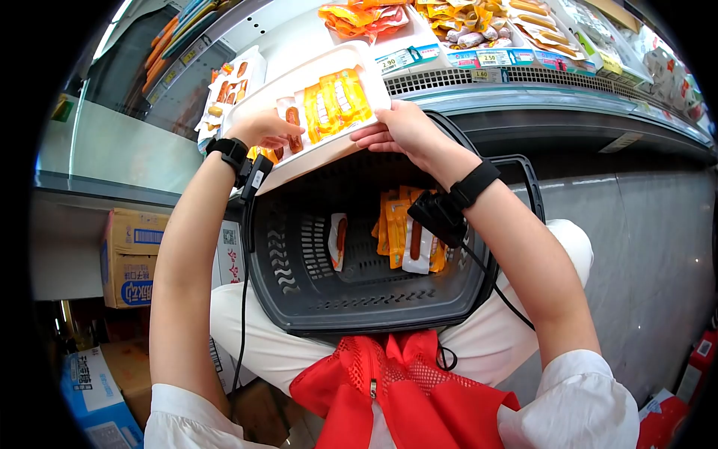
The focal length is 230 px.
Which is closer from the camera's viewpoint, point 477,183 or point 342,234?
point 477,183

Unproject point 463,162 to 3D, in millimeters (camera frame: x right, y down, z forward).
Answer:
(79, -74, 201)

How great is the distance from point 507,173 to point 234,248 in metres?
0.869

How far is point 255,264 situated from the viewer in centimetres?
45.7

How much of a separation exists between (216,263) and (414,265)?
1.828 feet

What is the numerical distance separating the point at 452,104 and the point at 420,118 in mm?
242

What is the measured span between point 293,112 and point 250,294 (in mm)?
385

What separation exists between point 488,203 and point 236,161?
287 mm

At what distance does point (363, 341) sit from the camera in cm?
36.5

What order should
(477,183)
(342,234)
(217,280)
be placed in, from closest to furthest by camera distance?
(477,183)
(217,280)
(342,234)

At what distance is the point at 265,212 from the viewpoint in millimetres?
510

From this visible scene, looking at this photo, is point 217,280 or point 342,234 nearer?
point 217,280

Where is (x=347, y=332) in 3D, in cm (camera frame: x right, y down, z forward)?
(-5.9, 16.5, 39.1)

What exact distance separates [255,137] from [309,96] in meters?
0.161

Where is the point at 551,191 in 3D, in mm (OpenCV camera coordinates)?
(639, -182, 669)

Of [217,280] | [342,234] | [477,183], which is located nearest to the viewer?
[477,183]

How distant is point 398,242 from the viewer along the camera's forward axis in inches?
25.27

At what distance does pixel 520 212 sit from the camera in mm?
190

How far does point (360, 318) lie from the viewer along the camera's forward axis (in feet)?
1.302

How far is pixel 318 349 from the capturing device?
0.407m

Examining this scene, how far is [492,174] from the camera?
202 millimetres

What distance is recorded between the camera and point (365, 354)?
329mm
